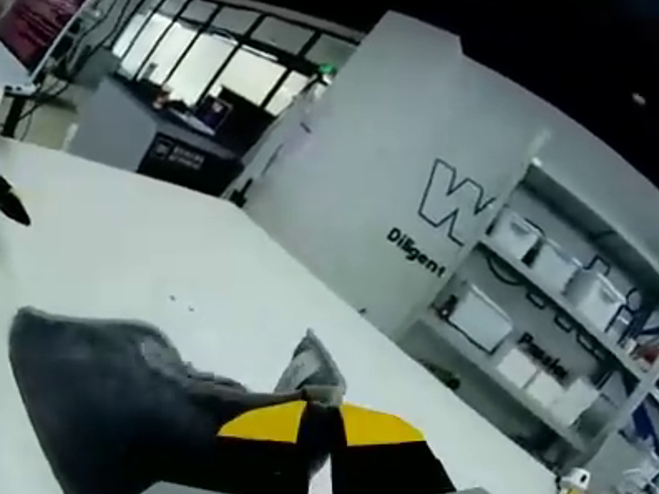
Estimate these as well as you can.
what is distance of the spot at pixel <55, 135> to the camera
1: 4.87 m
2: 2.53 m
2
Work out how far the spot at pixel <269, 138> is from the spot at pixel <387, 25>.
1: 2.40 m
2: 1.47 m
2
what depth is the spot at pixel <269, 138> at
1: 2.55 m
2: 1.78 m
1
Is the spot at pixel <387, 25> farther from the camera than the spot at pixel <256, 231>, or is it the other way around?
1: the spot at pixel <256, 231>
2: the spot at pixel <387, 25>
2
